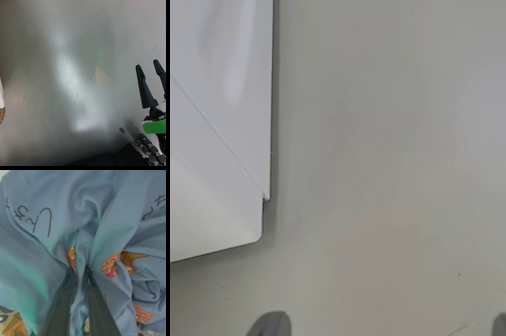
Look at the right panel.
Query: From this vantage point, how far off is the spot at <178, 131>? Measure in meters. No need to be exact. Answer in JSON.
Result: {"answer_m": 0.32}
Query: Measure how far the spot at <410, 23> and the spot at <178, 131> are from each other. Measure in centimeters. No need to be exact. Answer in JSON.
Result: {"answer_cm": 26}
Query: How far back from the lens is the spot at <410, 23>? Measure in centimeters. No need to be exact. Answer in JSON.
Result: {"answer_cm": 49}
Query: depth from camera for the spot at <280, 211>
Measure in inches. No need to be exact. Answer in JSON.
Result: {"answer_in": 16}
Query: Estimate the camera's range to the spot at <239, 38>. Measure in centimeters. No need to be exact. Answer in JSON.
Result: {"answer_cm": 47}
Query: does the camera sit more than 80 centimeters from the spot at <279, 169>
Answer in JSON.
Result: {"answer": false}
